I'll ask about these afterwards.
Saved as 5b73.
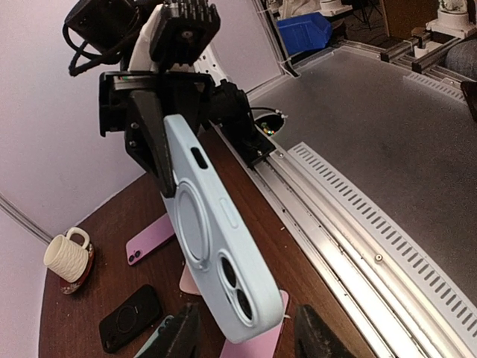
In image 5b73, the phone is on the left.
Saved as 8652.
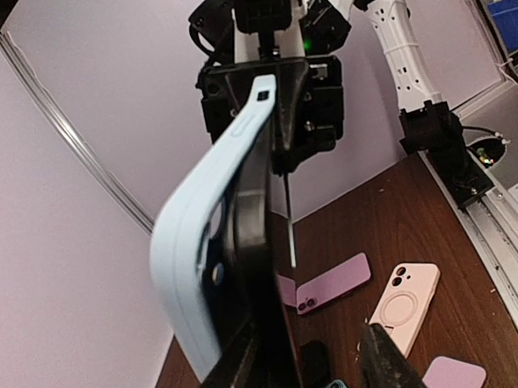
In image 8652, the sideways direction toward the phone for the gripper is right.
